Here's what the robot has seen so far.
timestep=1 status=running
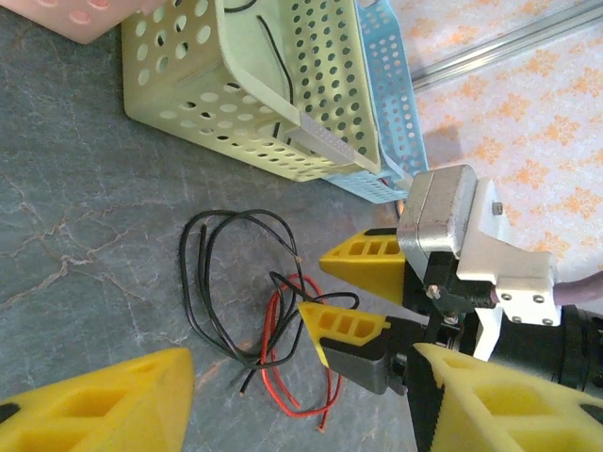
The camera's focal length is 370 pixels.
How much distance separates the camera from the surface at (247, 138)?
around 246 mm
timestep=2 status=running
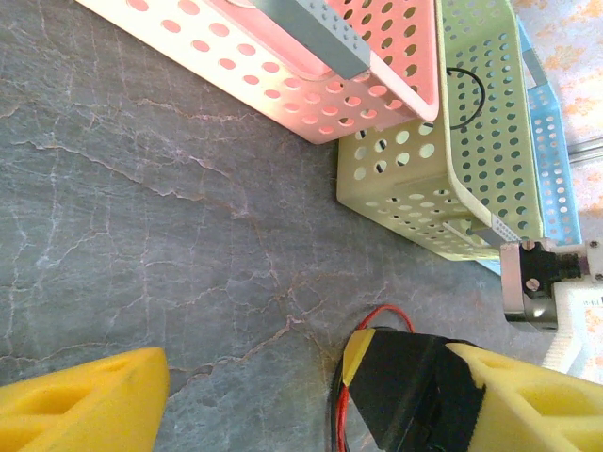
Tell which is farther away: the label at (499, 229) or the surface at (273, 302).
the label at (499, 229)
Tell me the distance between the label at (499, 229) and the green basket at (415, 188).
around 72 mm
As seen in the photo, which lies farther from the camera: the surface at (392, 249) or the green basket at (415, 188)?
the surface at (392, 249)
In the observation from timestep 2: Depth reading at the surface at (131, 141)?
around 162 mm
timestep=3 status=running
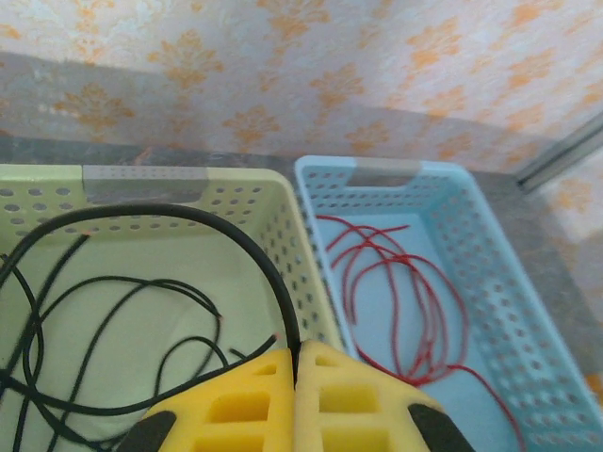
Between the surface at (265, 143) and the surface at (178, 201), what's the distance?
around 154 mm
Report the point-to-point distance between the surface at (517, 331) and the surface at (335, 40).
around 315 mm
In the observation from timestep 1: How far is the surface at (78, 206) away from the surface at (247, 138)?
around 111 mm
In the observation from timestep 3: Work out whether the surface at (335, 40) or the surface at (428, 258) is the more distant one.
the surface at (428, 258)
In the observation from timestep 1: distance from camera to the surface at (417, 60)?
around 787 mm
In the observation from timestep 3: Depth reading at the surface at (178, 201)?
around 282 mm
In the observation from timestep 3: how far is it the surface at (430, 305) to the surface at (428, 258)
around 58 mm
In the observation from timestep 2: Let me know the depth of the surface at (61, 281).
around 135 mm
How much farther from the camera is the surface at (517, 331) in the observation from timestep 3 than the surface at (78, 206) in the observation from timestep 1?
170 mm
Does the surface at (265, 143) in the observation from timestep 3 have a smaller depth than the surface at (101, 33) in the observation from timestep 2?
no
